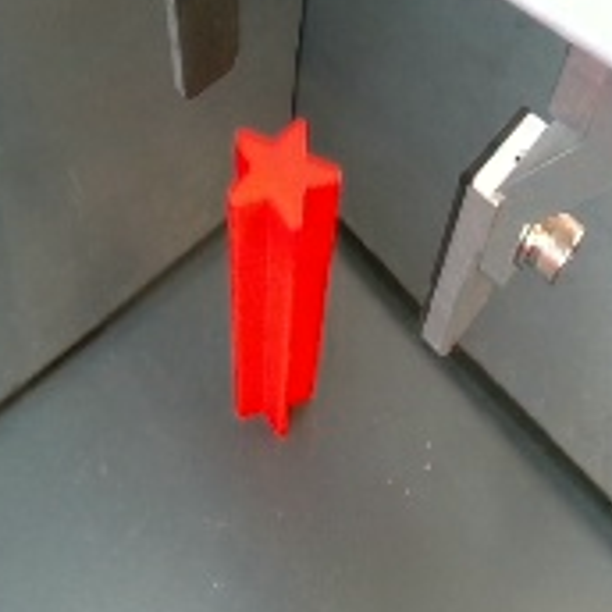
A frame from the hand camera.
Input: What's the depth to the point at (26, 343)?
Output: about 23.2 cm
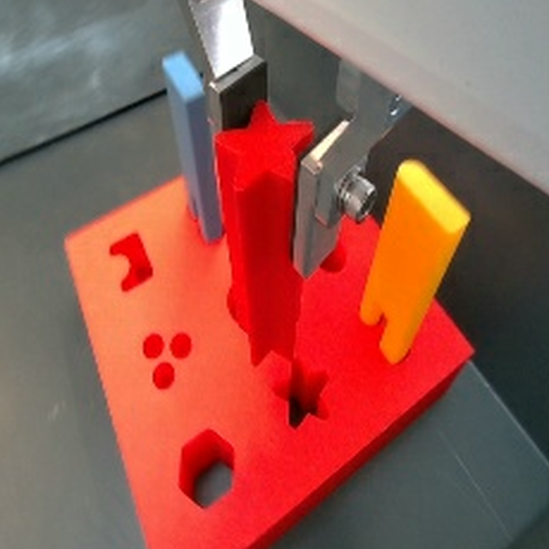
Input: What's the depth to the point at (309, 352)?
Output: about 26.1 cm
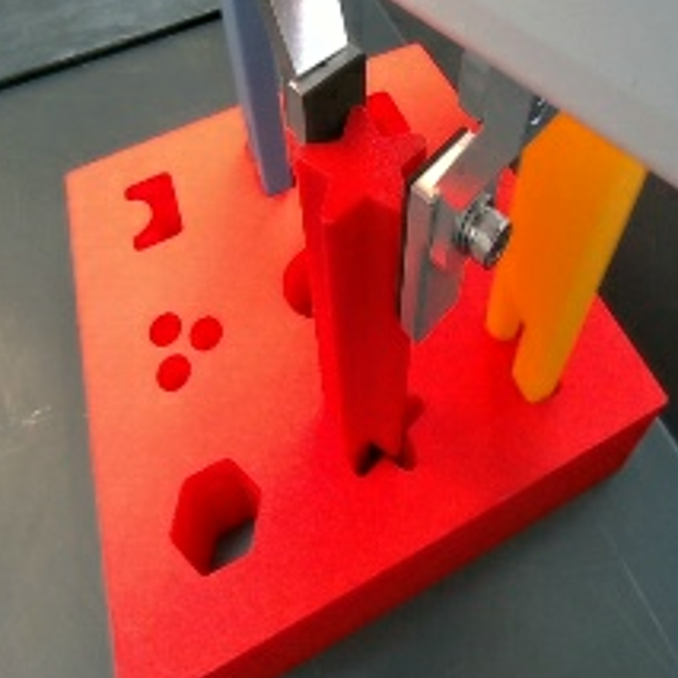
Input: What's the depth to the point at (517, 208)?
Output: about 18.3 cm
